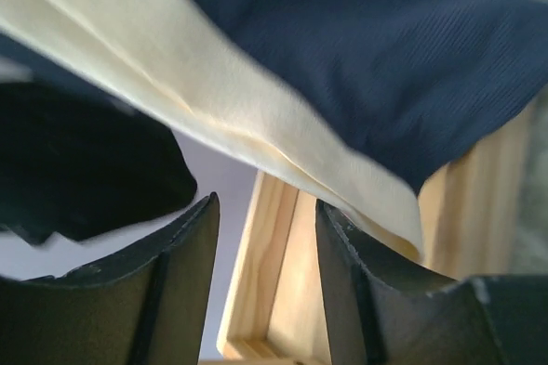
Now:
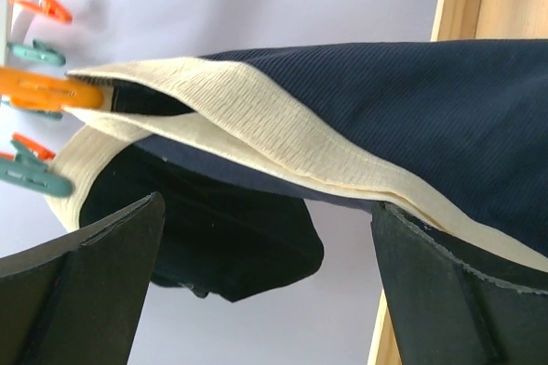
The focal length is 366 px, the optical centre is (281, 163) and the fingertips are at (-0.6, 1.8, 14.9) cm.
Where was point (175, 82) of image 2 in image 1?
out of view
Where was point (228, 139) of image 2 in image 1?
[61, 27]
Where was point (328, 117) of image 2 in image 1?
[213, 9]
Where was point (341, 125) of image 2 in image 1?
[229, 23]
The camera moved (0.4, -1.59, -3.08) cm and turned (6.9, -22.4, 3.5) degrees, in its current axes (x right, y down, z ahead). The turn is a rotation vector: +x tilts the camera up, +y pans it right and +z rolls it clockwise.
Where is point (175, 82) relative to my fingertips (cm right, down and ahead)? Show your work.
Match in image 1: out of view, so can't triangulate
Depth by eye ~ 17.3 cm
Right of the camera = (x - centre x) * depth / focal length = (175 - 281) * 17.3 / 366 = -5.0 cm
Down from the camera = (y - centre y) * depth / focal length = (82 - 163) * 17.3 / 366 = -3.8 cm
Offset = (right, down, depth) - fingertips = (-5.0, -3.8, 17.3) - (-0.6, 1.8, 14.9) = (-4.4, -5.6, 2.4) cm
Is that point where the fingertips would close? no
